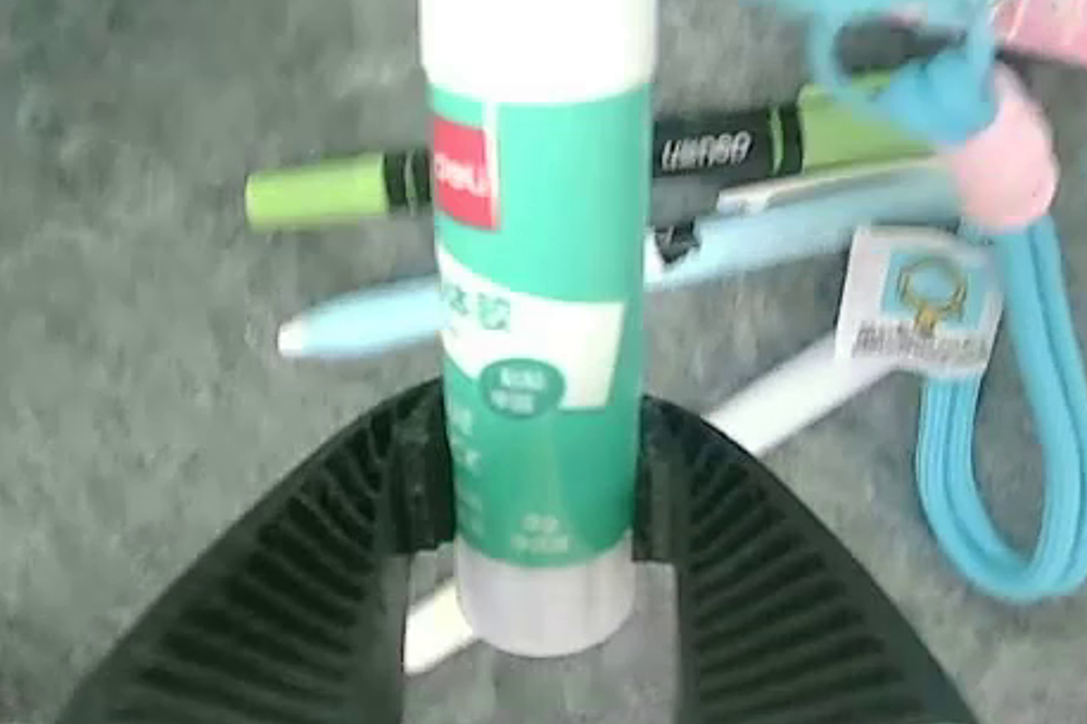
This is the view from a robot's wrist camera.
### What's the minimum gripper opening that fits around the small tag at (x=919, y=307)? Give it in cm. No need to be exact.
3

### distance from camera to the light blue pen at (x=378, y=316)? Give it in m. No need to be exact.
0.21

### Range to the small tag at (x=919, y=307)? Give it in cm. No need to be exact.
21

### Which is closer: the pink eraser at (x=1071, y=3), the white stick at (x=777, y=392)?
pink eraser

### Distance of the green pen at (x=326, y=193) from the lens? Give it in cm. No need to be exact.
20

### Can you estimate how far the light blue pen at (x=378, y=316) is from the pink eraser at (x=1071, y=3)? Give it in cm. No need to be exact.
14

